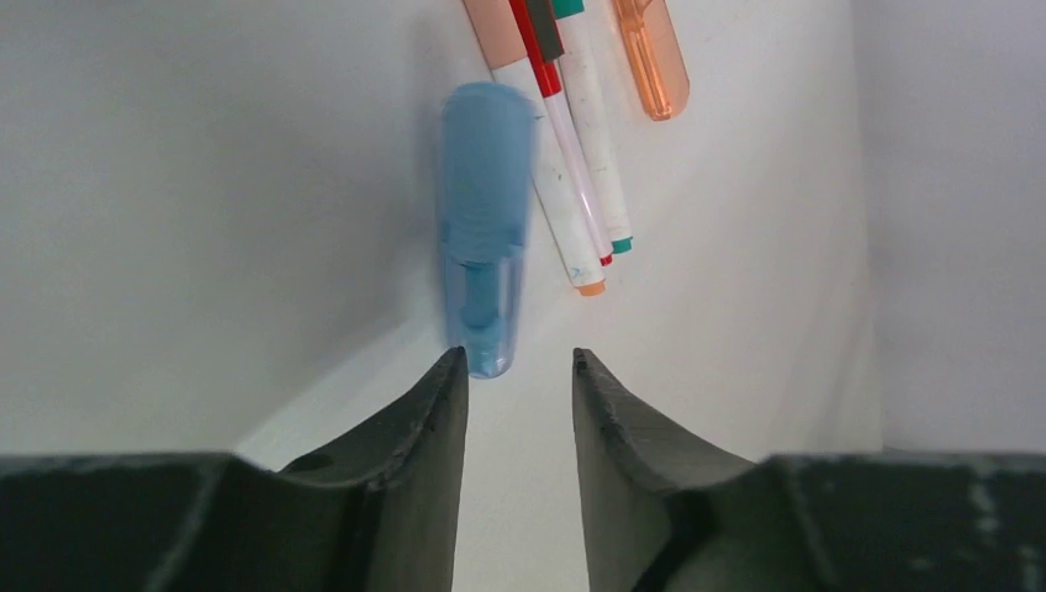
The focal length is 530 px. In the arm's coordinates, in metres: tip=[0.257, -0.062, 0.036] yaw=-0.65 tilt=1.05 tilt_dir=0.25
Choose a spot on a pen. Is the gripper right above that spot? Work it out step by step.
Pen: at (579, 61)
Spot straight below the gripper: (456, 346)
Error right in the picture ≈ 0.058 m
Error up in the picture ≈ 0.098 m
Picture right, in the arm's axes = (cos(yaw), sin(yaw)) = (cos(-0.65), sin(-0.65)) = (0.796, -0.605)
Picture up, in the arm's axes = (-sin(yaw), cos(yaw)) = (0.605, 0.796)
Move = error right × picture right + error up × picture up = 0.058 × (0.796, -0.605) + 0.098 × (0.605, 0.796) = (0.105, 0.043) m
New position = tip + move = (0.257, -0.062) + (0.105, 0.043) = (0.362, -0.019) m
Distance to move = √(0.105² + 0.043²) = 0.113 m
Lined up (within 0.02 m)? 0.113 ≥ 0.02, so no
